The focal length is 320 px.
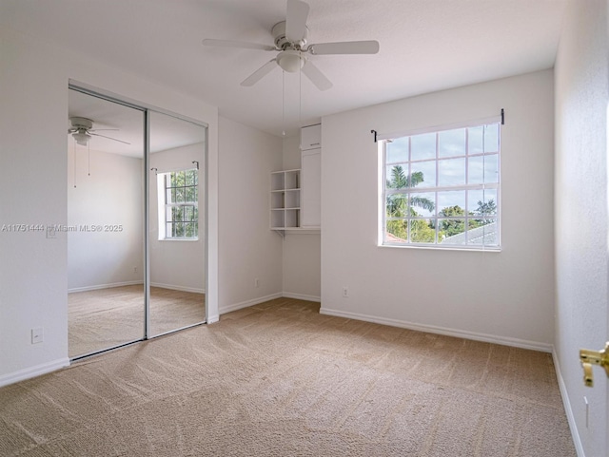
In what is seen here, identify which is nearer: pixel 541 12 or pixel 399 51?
pixel 541 12

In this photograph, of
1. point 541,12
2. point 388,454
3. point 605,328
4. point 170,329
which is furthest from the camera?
point 170,329

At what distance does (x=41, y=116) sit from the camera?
2611mm

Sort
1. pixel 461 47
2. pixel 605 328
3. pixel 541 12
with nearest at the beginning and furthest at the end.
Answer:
pixel 605 328, pixel 541 12, pixel 461 47

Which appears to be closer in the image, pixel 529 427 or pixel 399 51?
pixel 529 427

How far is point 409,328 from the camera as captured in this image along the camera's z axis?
3.77 m

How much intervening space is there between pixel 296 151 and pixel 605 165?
14.9 feet

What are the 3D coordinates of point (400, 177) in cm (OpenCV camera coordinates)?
(118, -63, 397)

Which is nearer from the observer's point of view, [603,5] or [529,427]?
[603,5]

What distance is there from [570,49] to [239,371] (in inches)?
128

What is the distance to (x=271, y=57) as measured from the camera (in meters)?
2.87

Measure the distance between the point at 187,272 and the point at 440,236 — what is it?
2974 millimetres

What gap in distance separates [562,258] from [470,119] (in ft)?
5.70

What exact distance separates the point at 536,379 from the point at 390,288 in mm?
1660

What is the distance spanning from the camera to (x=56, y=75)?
2682mm

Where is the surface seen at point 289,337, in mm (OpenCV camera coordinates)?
(-158, 1176, 3473)

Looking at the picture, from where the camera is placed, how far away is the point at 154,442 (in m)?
1.79

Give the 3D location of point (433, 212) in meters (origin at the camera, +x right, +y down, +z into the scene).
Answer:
(1.50, -0.19, 3.75)

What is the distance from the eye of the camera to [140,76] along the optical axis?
3.22m

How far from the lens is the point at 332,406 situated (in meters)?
2.15

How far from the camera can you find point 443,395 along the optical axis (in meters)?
2.28

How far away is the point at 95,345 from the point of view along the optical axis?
307cm

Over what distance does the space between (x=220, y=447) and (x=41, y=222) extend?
225cm
